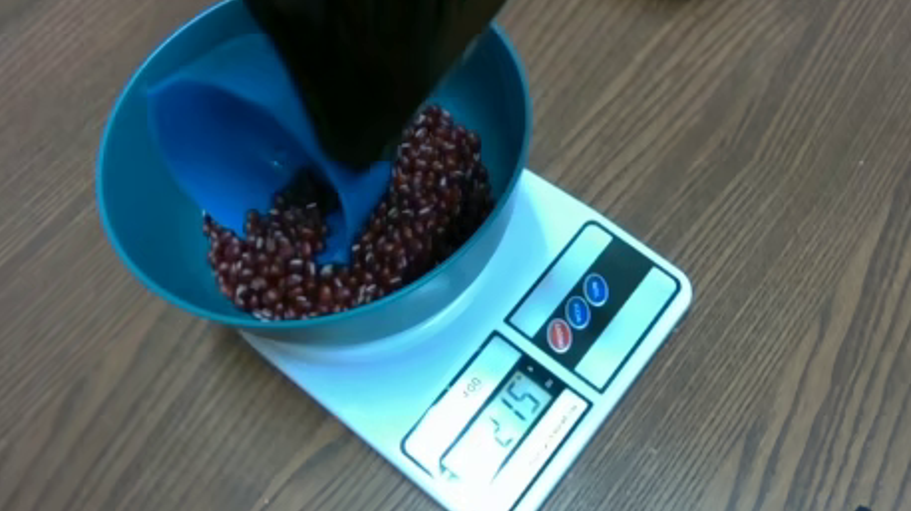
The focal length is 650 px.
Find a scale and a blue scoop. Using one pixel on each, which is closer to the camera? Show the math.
Scale: pixel (478, 396), depth ≈ 28.3 cm
Blue scoop: pixel (231, 126), depth ≈ 25.1 cm
Compare the depths: 25.1 < 28.3
Closer to the camera: blue scoop
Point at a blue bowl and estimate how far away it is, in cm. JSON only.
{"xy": [152, 215], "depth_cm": 25.8}
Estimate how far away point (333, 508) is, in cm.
28.6
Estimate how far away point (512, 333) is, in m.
0.293
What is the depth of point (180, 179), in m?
0.263
